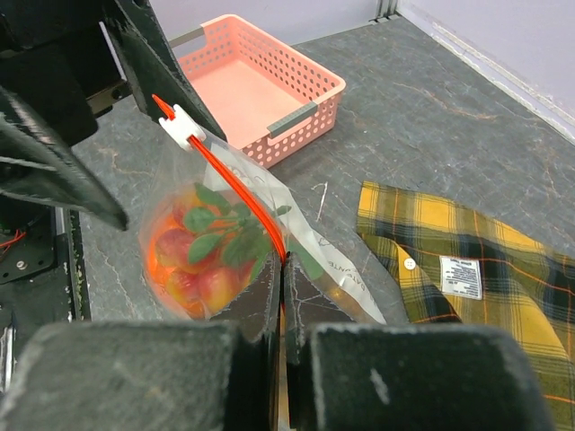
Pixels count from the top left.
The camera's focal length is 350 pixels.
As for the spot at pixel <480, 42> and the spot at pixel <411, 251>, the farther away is the spot at pixel <480, 42>.
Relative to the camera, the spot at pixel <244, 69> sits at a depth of 65 centimeters.
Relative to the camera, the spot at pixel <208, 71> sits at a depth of 65 centimeters.
